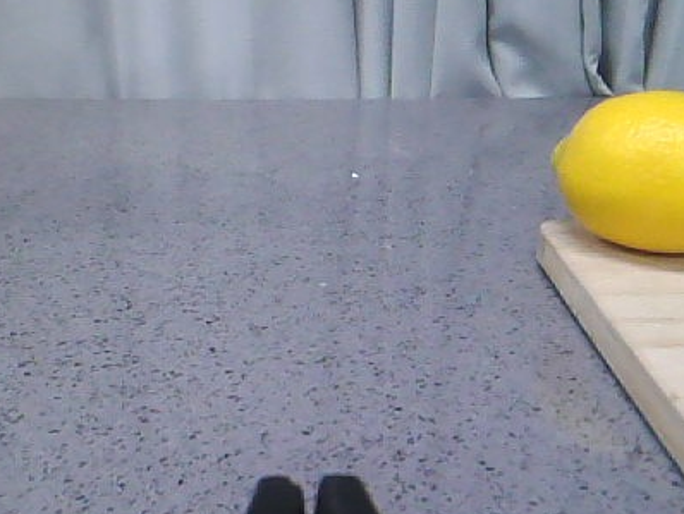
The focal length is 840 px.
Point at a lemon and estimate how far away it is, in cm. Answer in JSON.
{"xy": [665, 171], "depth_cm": 31.8}
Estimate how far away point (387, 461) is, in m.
0.26
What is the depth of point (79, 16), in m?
0.67
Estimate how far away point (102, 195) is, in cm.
47.8
